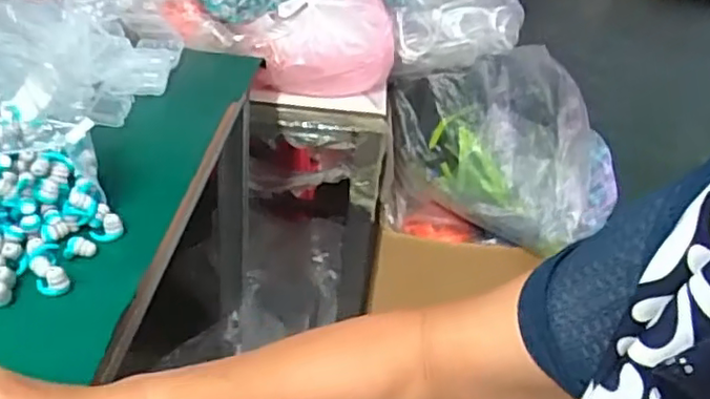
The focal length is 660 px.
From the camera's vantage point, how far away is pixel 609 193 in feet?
3.693

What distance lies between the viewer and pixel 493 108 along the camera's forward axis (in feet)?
3.296

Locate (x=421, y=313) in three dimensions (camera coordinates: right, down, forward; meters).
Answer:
(0.042, 0.071, 0.413)

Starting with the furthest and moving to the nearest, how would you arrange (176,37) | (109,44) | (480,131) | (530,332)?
1. (480,131)
2. (176,37)
3. (109,44)
4. (530,332)

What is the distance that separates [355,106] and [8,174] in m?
0.525

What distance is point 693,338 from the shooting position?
0.242 meters

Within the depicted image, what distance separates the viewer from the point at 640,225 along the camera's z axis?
0.284 m

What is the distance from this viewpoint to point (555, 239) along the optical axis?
1038 mm

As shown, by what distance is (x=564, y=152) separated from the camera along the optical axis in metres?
1.058

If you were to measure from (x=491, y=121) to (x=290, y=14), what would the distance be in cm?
34.0

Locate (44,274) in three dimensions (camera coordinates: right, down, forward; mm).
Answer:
(-219, 53, 468)

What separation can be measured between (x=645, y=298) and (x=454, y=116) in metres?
0.783

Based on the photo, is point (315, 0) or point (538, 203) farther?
point (538, 203)

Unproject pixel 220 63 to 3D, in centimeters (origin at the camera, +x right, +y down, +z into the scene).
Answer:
(-17.4, -17.6, 85.7)

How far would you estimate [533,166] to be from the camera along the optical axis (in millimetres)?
1028

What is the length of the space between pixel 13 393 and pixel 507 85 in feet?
2.857

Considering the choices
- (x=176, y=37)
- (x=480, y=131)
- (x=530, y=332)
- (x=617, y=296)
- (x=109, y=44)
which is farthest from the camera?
(x=480, y=131)

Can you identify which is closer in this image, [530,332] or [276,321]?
[530,332]

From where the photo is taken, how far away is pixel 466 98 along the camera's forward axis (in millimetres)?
1011

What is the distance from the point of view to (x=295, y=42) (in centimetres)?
89.2

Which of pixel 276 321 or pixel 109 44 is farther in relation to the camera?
pixel 276 321

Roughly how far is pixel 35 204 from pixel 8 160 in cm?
3.9

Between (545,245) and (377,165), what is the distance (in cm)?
30.2
